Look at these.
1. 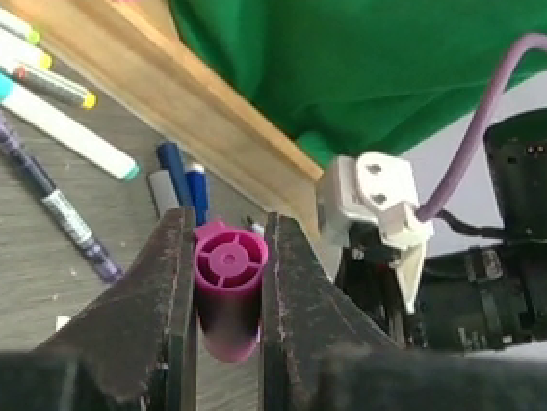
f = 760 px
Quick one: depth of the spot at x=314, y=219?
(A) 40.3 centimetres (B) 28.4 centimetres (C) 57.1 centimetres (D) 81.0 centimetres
(C)
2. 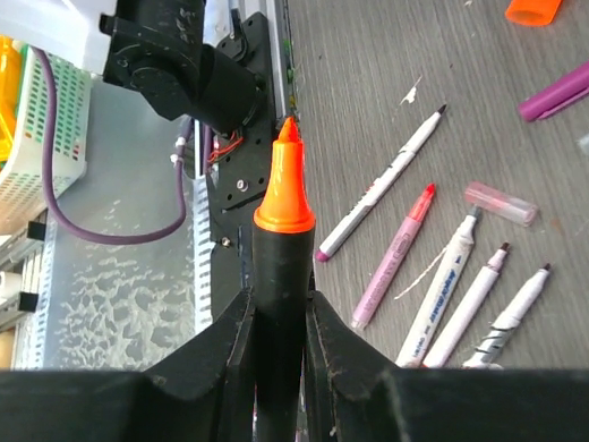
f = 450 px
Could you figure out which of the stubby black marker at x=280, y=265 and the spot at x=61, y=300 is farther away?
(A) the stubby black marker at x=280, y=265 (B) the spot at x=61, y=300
(B)
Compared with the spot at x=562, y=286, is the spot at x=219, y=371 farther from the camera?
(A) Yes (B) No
(B)
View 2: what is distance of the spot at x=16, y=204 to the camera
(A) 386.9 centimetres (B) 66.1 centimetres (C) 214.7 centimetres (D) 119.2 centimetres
(B)
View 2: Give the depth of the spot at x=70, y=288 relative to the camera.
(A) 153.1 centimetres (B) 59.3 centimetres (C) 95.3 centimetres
(B)
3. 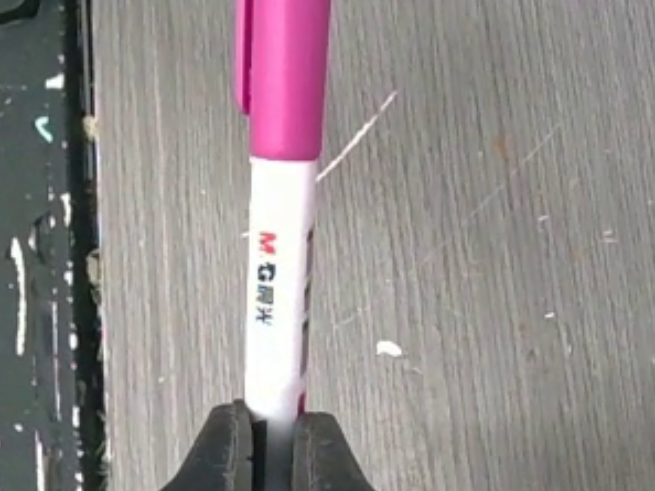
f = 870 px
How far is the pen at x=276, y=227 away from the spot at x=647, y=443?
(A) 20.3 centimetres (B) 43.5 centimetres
(A)
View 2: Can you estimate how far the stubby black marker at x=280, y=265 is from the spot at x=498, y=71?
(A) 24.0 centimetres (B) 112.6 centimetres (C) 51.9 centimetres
(A)
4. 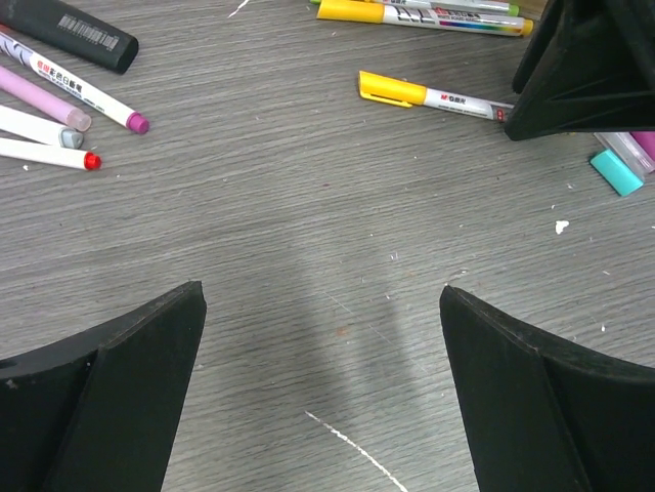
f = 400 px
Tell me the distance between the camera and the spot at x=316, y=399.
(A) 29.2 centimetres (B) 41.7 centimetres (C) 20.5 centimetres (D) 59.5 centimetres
(C)
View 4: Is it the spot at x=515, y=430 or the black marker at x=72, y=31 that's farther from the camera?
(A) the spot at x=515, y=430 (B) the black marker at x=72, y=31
(B)
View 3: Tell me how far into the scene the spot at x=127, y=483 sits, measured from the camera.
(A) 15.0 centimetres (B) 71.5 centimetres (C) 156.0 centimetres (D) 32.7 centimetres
(D)
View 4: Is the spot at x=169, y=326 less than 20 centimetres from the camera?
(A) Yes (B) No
(A)
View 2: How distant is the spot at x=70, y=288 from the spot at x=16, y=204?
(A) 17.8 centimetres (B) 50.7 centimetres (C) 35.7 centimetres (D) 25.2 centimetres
(A)
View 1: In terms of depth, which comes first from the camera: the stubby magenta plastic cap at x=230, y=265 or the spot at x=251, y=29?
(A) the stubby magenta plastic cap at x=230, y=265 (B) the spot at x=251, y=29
(A)
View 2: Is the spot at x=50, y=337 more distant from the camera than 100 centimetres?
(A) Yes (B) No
(B)
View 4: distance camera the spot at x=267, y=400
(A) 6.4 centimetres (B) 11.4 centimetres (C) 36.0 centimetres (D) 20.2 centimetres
(D)
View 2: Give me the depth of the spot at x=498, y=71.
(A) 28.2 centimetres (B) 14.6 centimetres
(A)
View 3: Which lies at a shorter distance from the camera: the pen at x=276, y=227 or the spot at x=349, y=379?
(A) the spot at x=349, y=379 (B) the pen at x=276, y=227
(B)
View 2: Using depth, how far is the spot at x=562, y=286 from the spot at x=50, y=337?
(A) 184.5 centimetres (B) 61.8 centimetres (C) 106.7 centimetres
(B)
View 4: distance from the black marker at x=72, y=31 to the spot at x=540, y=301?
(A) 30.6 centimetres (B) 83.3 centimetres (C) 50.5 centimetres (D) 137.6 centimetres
(A)
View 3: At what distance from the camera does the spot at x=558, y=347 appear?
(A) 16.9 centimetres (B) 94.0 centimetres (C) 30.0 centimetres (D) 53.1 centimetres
(C)
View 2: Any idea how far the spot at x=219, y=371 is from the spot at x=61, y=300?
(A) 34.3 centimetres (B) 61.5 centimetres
(B)
